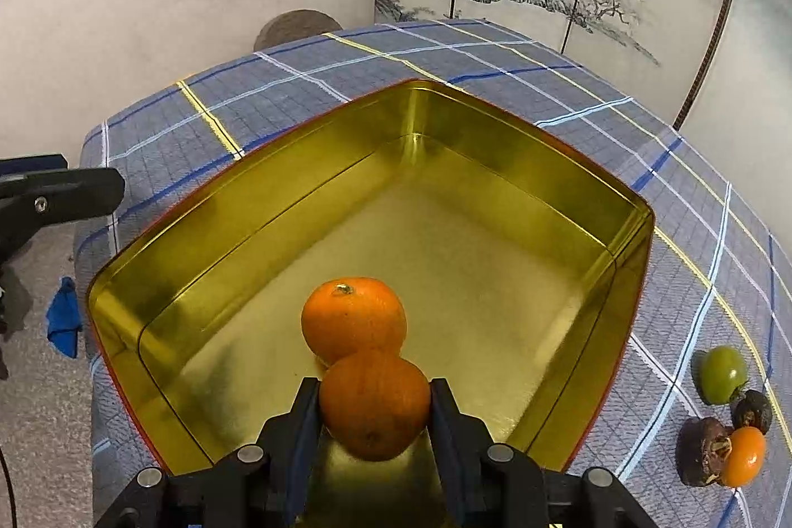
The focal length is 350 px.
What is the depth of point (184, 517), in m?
0.061
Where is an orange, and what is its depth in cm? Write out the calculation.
Location: (354, 318)
Opposite edges: (302, 328), (404, 310)
Span in the image = √((404 - 302)² + (328 - 310)²) = 104 px
Physical span ≈ 3.9 cm
Distance from the camera = focal length · physical span / span in the image = 350 · 3.9 / 104 = 13.1 cm
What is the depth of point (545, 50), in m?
0.417
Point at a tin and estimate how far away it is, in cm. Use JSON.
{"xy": [622, 222], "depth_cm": 15.7}
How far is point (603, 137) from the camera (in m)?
0.266
